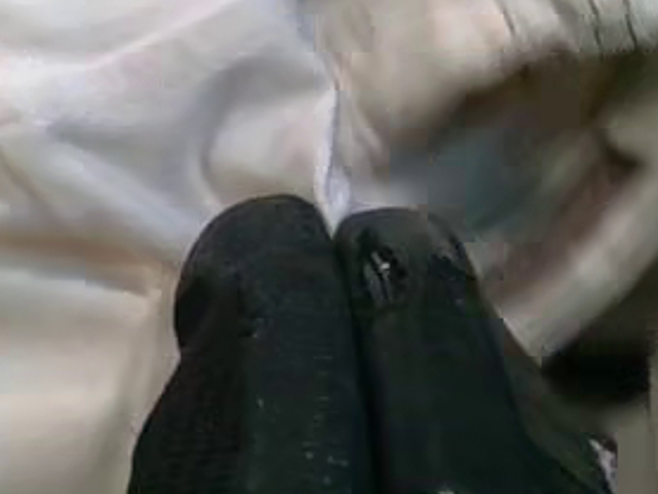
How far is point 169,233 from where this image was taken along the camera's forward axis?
10.4 cm

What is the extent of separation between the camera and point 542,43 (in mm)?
211

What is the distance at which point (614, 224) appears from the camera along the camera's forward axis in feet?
0.784

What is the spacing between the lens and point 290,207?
9.4 centimetres

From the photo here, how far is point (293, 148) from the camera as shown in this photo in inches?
4.06

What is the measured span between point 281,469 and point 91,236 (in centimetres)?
4.8

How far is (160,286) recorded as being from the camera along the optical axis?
10.6 cm

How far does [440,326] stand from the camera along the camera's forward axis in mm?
73

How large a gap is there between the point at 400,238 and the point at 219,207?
0.027m

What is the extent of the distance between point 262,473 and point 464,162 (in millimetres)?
182

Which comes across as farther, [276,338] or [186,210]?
[186,210]

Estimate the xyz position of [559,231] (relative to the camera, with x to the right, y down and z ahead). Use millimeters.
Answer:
(56, -4, 244)

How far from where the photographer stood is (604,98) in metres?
0.237

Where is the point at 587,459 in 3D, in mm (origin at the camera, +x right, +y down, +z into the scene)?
(17, 14, 68)

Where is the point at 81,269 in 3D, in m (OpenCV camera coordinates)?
(-0.027, 0.003, 0.104)

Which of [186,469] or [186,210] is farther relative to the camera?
[186,210]

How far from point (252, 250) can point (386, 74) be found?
0.140 meters

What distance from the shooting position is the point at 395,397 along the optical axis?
6.8 cm
